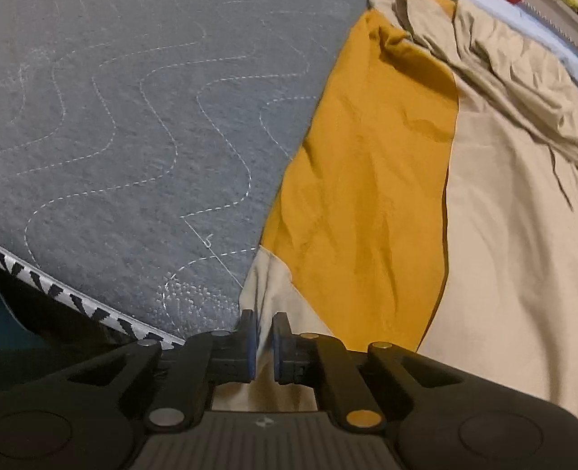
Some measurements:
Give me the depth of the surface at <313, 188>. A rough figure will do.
The surface at <313, 188> sits about 21 cm away.
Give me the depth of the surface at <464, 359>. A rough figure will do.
The surface at <464, 359> sits about 19 cm away.
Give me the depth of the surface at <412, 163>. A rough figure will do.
The surface at <412, 163> sits about 25 cm away.
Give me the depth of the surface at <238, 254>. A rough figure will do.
The surface at <238, 254> sits about 19 cm away.
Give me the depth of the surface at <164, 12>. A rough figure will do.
The surface at <164, 12> sits about 29 cm away.
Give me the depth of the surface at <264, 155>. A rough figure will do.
The surface at <264, 155> sits about 22 cm away.
